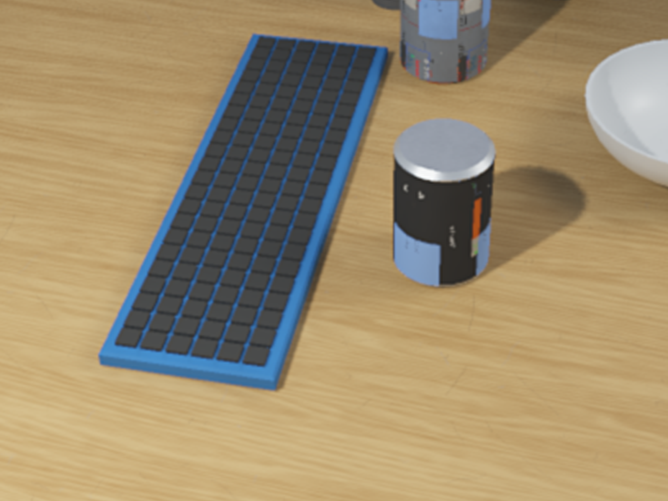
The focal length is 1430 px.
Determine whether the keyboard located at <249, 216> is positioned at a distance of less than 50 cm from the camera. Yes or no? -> No.
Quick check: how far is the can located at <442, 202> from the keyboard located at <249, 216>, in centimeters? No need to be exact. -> About 18 cm.
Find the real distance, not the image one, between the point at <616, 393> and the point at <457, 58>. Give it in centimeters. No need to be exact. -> About 39 cm.
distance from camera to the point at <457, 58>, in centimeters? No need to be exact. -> About 127 cm.
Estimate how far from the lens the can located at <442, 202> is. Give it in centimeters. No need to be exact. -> About 103 cm.
